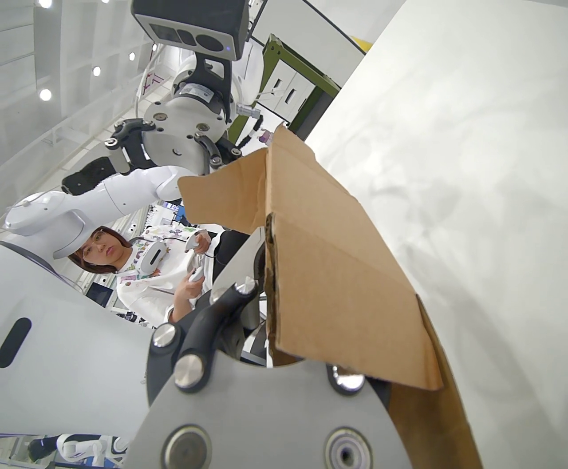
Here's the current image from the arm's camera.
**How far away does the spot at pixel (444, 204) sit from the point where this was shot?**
around 215 mm

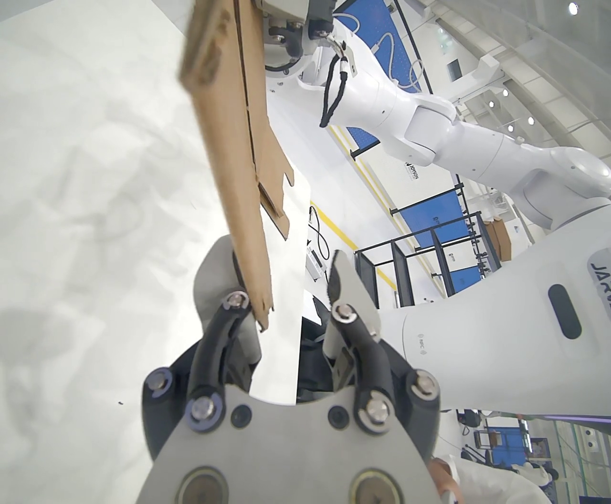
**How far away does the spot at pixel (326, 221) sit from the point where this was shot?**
around 2087 mm

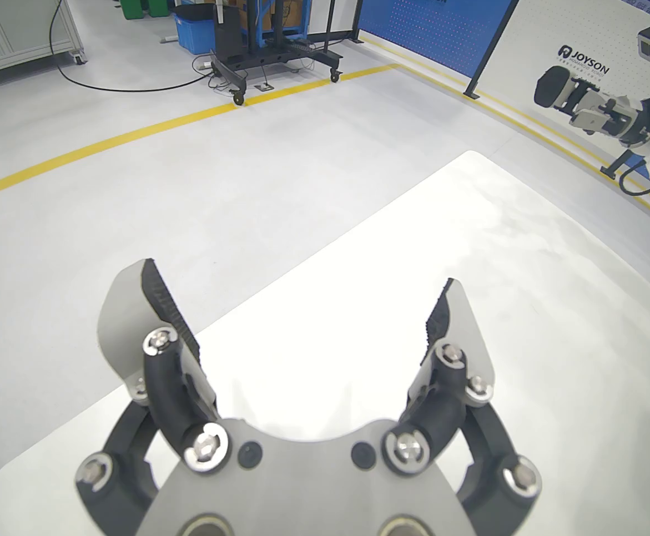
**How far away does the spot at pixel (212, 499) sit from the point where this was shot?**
around 49 mm

